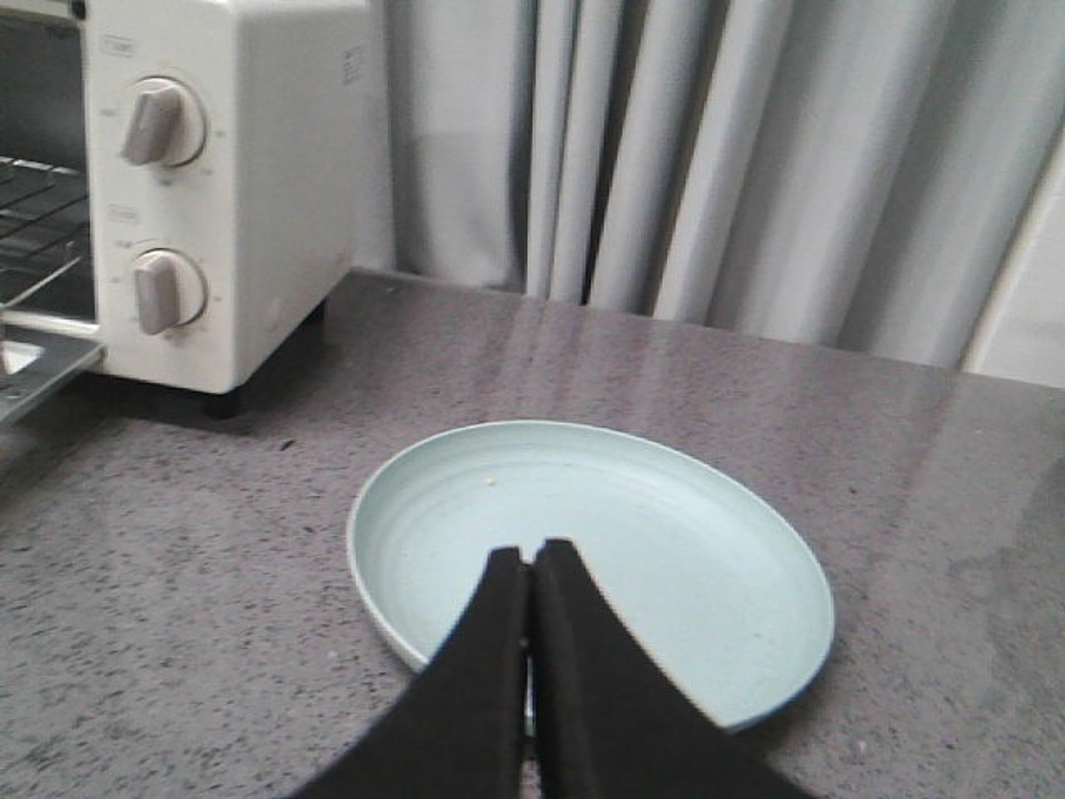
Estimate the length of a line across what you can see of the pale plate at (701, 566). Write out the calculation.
Physical size ≈ 19.5 cm
Opposite edges: (349, 518), (832, 610)
Size in the image = √((832 − 349)² + (610 − 518)²) = 492 px
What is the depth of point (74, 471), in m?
0.37
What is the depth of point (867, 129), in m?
0.62
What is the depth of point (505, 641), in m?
0.09
